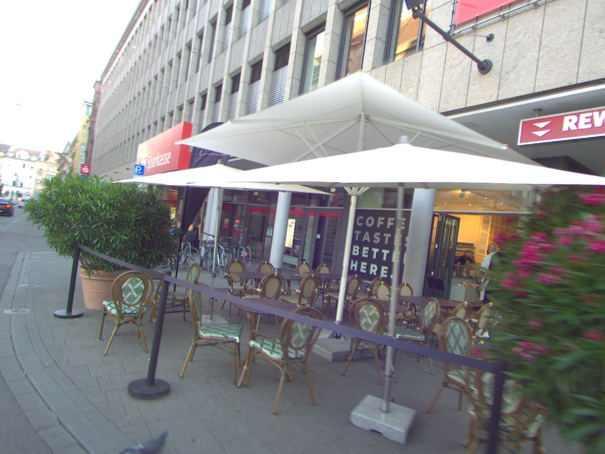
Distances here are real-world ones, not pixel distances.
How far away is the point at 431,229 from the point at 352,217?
2.73 metres

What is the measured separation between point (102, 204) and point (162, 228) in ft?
2.96

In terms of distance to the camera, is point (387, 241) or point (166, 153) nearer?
point (387, 241)

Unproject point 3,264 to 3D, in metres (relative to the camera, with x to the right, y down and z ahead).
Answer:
(-7.04, 0.85, 8.58)

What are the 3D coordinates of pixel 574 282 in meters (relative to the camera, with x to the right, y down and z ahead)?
(1.17, 0.23, 1.63)

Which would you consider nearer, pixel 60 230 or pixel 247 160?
pixel 60 230

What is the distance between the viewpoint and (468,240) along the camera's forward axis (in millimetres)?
14460

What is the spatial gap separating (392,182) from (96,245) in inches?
181

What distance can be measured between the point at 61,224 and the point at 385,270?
904 centimetres

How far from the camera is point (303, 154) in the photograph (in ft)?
20.9

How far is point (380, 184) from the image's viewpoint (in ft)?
6.52

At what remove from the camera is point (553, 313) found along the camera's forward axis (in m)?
1.60

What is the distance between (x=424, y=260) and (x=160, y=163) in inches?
575

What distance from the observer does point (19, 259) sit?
9502 millimetres

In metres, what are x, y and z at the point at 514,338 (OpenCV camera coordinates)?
(3.96, 2.01, 7.02)

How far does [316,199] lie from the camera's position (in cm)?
1860

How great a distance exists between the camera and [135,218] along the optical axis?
5.18 metres

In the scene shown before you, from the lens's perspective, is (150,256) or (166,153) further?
(166,153)

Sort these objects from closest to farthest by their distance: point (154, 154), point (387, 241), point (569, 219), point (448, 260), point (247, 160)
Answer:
point (569, 219), point (247, 160), point (448, 260), point (387, 241), point (154, 154)

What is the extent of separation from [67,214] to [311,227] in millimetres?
13530

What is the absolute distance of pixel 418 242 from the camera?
23.9 ft

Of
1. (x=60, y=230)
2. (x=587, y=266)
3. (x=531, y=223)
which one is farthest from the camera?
(x=60, y=230)

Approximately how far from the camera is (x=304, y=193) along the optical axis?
770 inches
